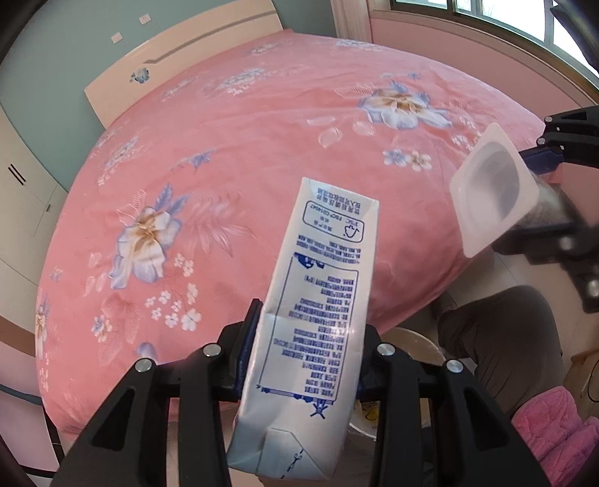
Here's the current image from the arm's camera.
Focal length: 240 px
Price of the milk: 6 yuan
### Give the depth of the spot at (358, 331) relative to the camera. Use m. Roughly is fine.
~0.08 m

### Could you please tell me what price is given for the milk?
The price given for the milk is 6 yuan.

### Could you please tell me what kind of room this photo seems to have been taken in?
It appears to be a bedroom.

### Where along the depth axis is the pink flowered bed @ (260, 145), counting from the camera in m? Roughly is fine.
~0.44 m

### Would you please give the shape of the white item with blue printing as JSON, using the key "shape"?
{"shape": "rectangular box"}

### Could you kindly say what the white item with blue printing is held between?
It is held between the two black jaws of a gripper.

